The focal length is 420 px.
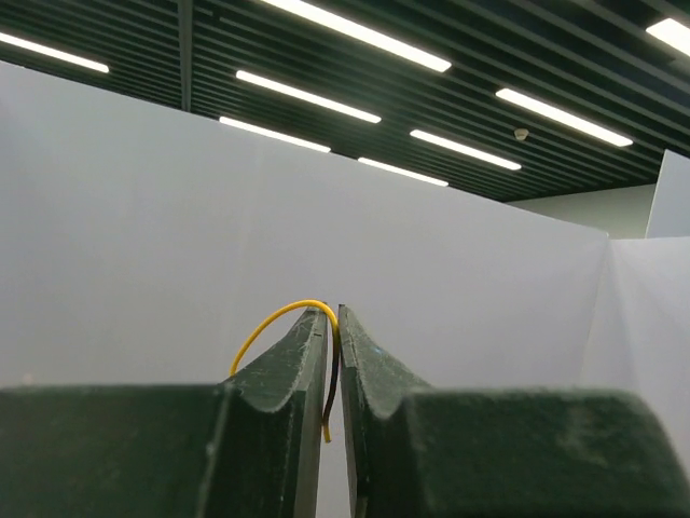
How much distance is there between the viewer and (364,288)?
765 millimetres

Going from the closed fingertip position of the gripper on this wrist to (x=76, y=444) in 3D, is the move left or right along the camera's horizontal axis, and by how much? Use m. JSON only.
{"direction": "left", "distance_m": 0.018}

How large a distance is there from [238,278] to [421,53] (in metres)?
1.900

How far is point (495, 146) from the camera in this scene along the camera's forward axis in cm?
315.8

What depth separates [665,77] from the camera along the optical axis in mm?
2012

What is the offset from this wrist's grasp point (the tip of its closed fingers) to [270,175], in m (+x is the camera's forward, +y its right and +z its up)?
(0.548, -0.108, 0.162)

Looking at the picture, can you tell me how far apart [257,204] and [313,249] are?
121 millimetres

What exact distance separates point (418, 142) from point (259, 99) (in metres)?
1.254

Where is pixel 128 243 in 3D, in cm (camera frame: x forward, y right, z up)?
(63.9, -31.6, 3.0)

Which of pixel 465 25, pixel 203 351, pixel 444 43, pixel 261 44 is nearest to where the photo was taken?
pixel 203 351

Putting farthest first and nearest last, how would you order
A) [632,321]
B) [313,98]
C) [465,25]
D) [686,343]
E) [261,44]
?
1. [313,98]
2. [261,44]
3. [465,25]
4. [632,321]
5. [686,343]

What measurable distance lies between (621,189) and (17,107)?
13.359ft

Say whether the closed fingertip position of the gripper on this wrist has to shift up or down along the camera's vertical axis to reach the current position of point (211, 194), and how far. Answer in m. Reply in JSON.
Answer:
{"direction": "up", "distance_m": 0.126}

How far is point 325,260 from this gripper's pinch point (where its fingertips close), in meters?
0.589

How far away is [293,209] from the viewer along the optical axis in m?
0.713

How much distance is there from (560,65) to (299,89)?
149.8cm

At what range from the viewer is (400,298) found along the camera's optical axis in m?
0.790

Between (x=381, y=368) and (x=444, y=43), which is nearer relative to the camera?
(x=381, y=368)

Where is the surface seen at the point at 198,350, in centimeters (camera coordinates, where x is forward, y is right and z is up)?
(67.9, -22.1, -14.0)

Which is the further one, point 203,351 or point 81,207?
point 203,351

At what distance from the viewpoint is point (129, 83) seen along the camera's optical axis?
2981 millimetres

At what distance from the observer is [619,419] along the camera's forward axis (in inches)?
1.27

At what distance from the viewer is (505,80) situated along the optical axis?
2.299 m

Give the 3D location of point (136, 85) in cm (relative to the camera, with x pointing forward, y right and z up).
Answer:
(300.8, -143.7, 127.0)

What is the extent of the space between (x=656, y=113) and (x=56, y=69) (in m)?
3.808

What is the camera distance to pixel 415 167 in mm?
3880

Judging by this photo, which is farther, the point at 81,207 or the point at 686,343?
the point at 686,343
